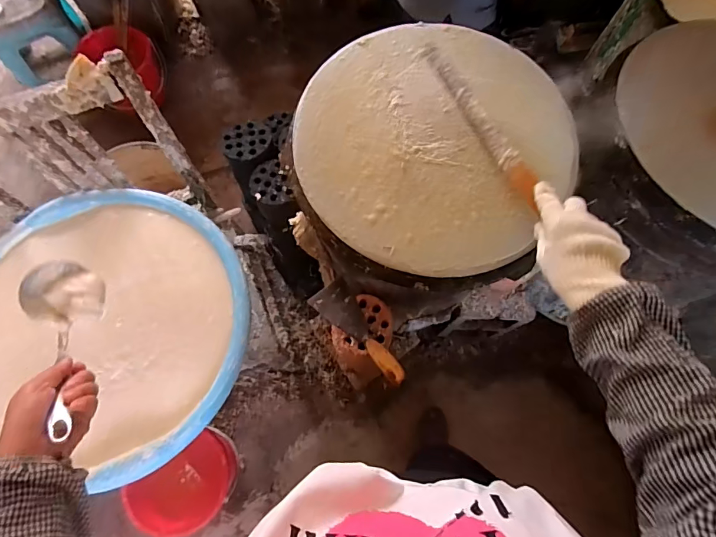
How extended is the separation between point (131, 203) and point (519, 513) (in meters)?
0.831

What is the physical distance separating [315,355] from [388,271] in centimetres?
89.2

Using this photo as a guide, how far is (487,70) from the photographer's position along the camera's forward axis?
0.640 m

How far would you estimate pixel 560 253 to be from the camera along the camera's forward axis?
447mm

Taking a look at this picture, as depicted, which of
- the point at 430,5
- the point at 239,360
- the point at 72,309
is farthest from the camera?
the point at 430,5

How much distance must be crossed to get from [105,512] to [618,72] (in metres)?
1.696

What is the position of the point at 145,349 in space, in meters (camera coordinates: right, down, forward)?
(-0.381, 0.145, 0.771)

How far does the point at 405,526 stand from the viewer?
35.2 centimetres

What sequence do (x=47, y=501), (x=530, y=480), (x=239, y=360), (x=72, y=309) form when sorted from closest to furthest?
(x=47, y=501)
(x=72, y=309)
(x=239, y=360)
(x=530, y=480)

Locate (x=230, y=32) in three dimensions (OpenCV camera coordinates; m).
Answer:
(-0.520, -0.966, 1.751)

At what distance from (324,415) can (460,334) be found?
519mm

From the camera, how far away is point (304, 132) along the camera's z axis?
58.8 centimetres

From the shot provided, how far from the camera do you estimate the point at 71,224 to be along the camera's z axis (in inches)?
32.94

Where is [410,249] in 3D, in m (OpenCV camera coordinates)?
(0.068, -0.024, 0.547)

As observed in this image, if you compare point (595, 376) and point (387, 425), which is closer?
point (595, 376)

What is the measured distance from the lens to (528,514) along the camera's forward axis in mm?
319

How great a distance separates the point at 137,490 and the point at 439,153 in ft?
3.654

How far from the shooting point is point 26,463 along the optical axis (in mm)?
382

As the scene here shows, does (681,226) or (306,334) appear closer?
(681,226)

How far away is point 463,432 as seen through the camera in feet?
4.832

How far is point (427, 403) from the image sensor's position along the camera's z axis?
1.393 metres

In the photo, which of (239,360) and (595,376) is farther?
(239,360)

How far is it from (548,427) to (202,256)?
1.130 m
